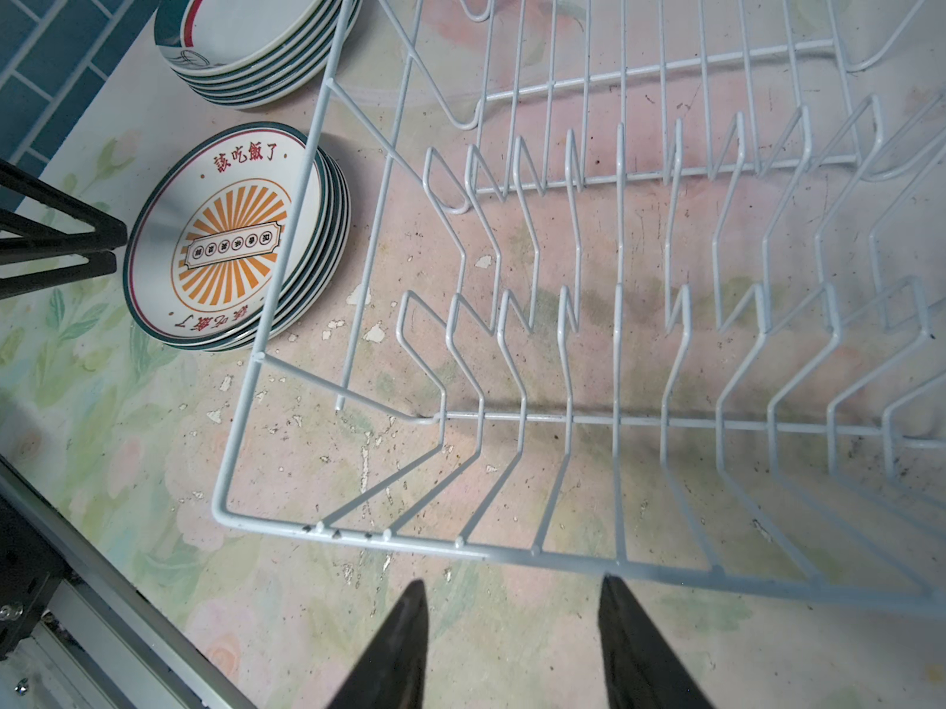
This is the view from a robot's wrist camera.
closer to TCP (the dish rack at (863, 459)/the plate at (209, 232)) - the dish rack
